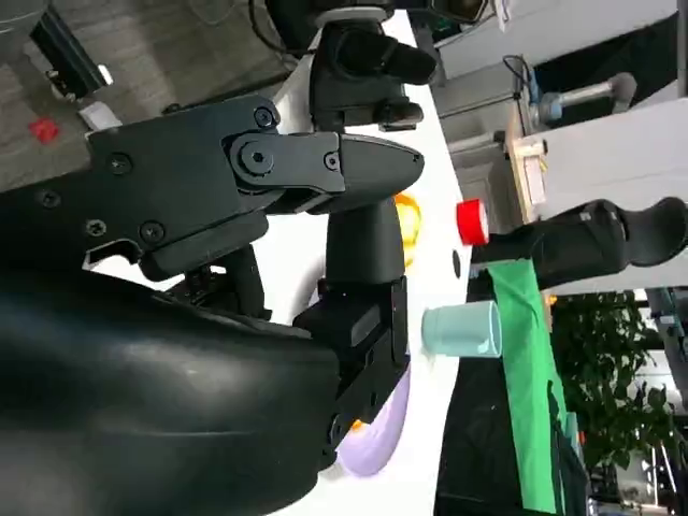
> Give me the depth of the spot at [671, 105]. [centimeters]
186.4 centimeters
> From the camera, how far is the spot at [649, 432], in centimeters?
364.9 centimeters
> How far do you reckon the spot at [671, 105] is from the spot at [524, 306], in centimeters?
149.6 centimeters
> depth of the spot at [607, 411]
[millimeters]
3637 millimeters
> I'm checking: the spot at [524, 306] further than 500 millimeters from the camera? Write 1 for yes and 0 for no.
1
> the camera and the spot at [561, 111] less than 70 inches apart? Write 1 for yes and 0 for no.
0
